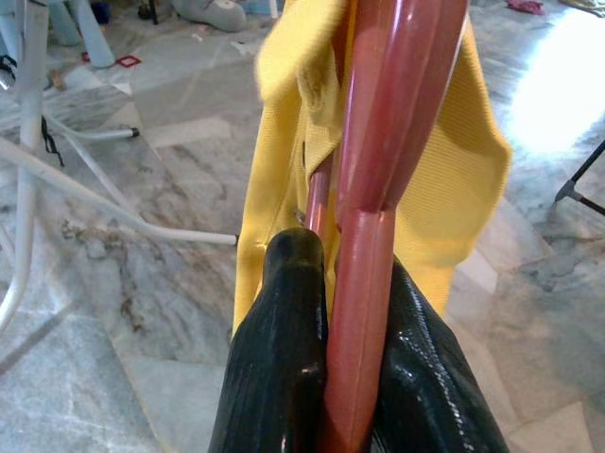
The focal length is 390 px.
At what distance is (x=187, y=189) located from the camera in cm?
104.5

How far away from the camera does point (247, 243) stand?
153 millimetres

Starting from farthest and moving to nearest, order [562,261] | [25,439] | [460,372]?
[562,261] > [25,439] > [460,372]

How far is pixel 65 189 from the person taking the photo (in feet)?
2.027

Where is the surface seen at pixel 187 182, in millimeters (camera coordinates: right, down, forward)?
(-330, -121, 1061)

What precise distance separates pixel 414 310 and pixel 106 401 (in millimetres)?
799

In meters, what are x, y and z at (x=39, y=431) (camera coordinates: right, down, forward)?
(-0.458, 0.352, 0.653)

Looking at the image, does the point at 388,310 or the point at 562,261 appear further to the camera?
the point at 562,261

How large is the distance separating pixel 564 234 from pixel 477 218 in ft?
3.904

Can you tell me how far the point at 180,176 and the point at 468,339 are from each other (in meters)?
0.848

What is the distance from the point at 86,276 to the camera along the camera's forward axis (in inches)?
33.47

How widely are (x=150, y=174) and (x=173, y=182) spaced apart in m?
0.073

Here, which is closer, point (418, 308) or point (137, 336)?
point (418, 308)

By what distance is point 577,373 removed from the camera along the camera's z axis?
2.743 feet

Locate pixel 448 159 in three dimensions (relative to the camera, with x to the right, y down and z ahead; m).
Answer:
(0.039, -0.019, 0.106)

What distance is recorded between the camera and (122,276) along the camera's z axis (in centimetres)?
86.0

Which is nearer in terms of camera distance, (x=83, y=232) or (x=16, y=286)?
(x=16, y=286)

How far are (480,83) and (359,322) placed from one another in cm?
6.5

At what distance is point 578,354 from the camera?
0.861 metres

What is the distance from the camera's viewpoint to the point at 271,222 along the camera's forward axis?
0.486ft

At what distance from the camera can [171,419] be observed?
0.687m

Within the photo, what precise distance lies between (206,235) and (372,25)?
2.826 ft

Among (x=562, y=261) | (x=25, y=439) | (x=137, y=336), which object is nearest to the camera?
(x=25, y=439)
